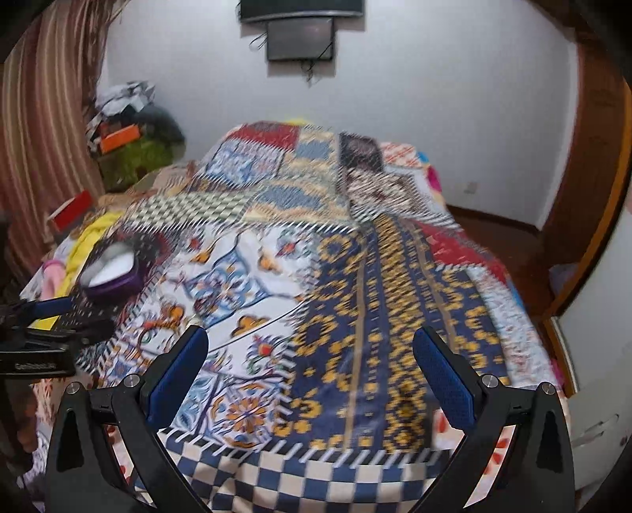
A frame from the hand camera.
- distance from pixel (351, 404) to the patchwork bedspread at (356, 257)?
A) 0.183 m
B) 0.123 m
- A) 0.183 m
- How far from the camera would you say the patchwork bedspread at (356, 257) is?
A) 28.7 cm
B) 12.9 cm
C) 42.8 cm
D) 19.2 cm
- A) 28.7 cm
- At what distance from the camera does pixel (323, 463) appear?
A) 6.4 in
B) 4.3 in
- B) 4.3 in
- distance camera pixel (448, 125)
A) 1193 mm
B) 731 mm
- A) 1193 mm
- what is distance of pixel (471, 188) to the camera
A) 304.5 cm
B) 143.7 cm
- B) 143.7 cm
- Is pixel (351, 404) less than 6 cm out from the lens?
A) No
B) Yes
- A) No
